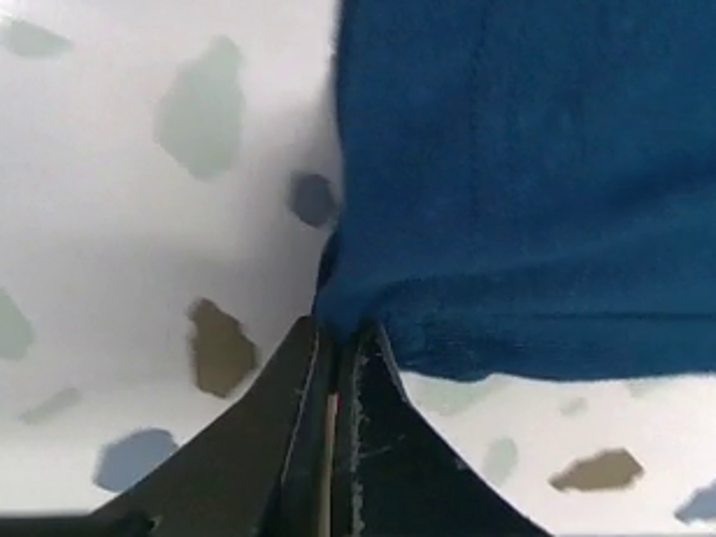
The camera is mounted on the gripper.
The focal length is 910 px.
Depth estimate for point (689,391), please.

17.6 centimetres.

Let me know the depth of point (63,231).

13.5 centimetres.

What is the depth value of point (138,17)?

12.1 centimetres.

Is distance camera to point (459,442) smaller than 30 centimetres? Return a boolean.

True

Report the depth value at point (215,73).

12.7 centimetres.

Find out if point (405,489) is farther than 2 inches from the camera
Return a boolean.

True

